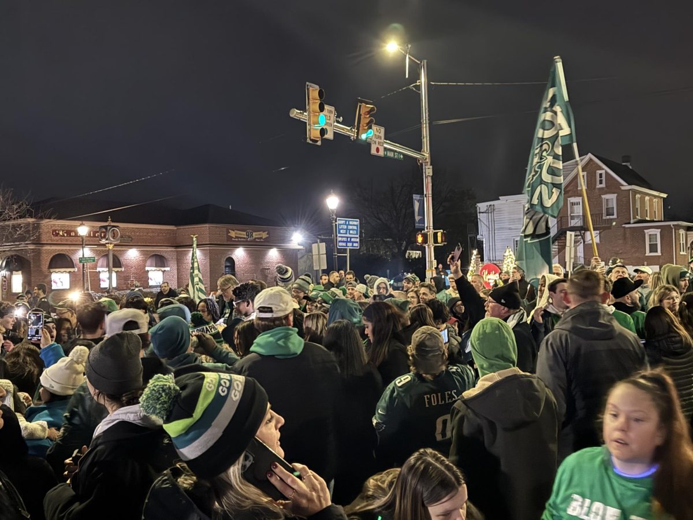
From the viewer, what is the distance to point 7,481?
239 cm

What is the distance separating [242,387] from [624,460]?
5.66 feet

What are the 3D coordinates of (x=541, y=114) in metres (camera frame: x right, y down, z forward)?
(3.91, -2.93, 10.49)

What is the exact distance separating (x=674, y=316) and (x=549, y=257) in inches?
172

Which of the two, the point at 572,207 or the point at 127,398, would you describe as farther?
the point at 572,207

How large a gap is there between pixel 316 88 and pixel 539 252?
6948 mm

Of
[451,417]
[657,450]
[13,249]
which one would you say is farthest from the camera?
[13,249]

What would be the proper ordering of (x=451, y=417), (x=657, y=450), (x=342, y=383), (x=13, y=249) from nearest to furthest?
(x=657, y=450), (x=451, y=417), (x=342, y=383), (x=13, y=249)

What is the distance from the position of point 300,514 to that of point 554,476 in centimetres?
198

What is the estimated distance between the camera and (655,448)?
2.29 m

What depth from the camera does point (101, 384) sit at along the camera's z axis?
2889 mm

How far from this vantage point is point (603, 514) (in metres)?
2.35

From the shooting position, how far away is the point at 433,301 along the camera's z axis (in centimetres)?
695

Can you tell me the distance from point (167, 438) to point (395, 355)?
8.80ft

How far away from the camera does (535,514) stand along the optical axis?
3.08 m

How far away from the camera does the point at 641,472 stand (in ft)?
7.64

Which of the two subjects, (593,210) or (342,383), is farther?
(593,210)

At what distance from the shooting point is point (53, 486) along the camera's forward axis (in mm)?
3094

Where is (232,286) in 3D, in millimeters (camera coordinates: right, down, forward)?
(-2058, 485, 9430)

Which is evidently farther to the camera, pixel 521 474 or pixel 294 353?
pixel 294 353

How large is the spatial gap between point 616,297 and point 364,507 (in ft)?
18.5

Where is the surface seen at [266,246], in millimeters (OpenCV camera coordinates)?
(-8448, -1433, 55188)

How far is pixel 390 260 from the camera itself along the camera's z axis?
189 ft
